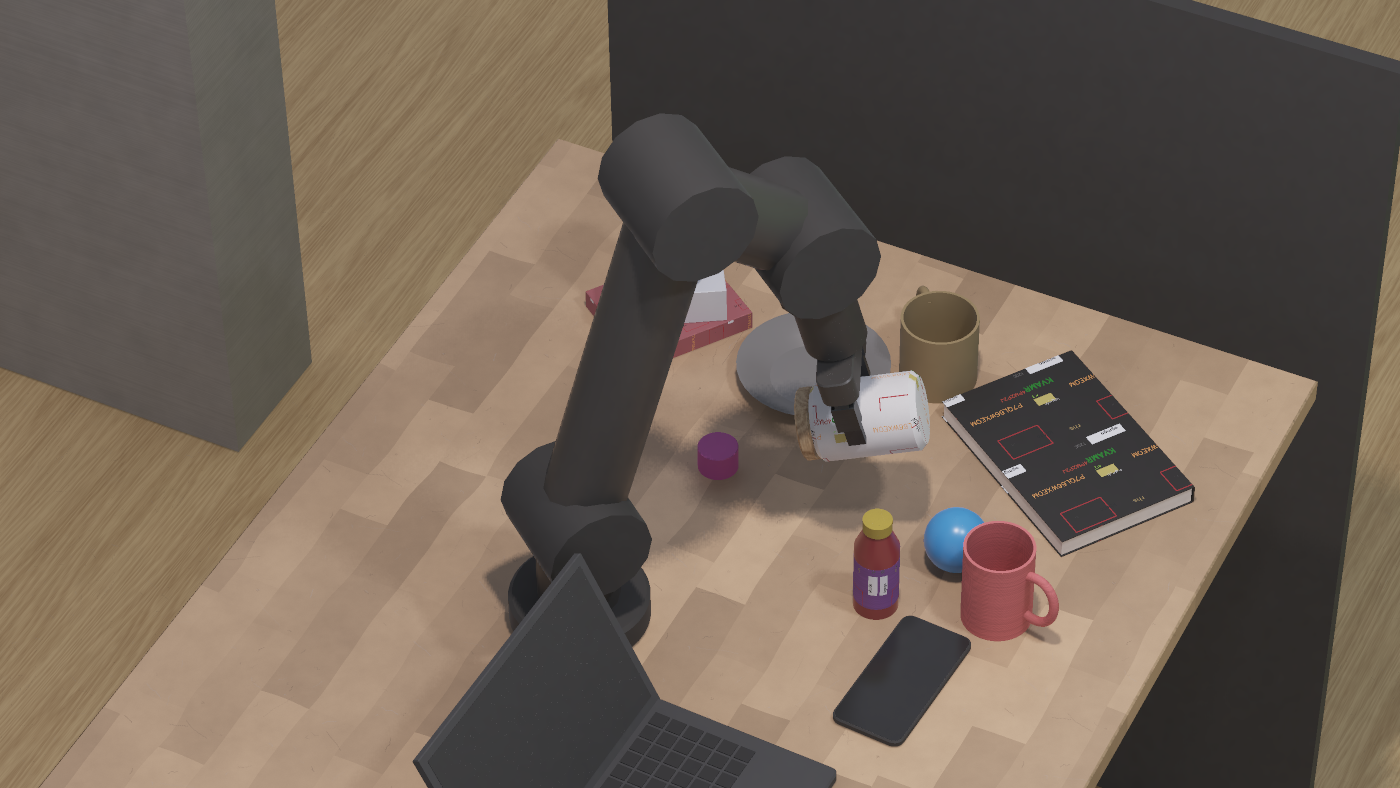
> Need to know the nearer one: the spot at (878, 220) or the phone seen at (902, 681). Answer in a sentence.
The closer one is the phone seen at (902, 681).
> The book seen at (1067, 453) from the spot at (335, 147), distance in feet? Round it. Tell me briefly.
approx 7 feet
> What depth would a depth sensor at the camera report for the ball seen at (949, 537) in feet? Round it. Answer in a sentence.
The depth is 14 feet.
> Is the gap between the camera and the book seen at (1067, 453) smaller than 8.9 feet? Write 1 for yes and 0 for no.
0
